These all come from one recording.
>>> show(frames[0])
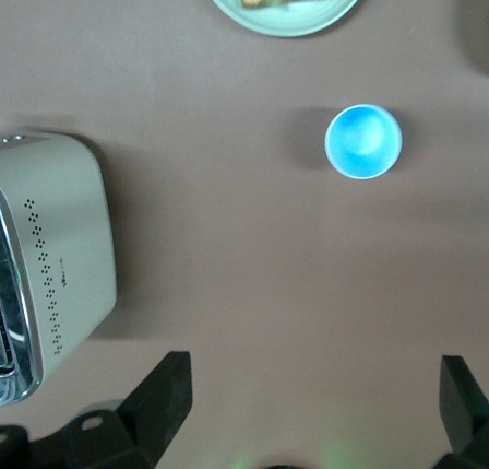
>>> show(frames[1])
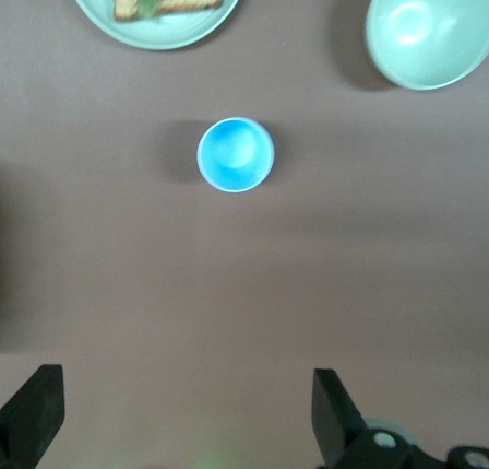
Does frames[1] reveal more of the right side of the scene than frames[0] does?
Yes

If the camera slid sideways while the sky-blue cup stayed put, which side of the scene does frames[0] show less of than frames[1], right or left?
Right

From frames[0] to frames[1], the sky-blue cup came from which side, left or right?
Right

